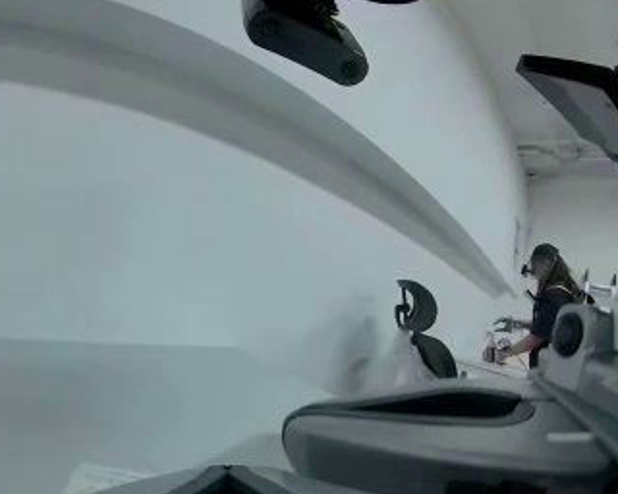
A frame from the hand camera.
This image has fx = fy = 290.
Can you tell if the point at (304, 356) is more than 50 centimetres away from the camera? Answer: Yes
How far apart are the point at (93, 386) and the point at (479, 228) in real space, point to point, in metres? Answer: Looks like 2.285 metres.
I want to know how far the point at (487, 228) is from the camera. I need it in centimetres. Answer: Estimated at 219.0 centimetres.
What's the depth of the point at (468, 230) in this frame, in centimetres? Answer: 182.2 centimetres from the camera.
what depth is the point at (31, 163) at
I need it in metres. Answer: Somewhere near 0.469 metres.
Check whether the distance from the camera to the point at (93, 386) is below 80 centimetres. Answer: Yes
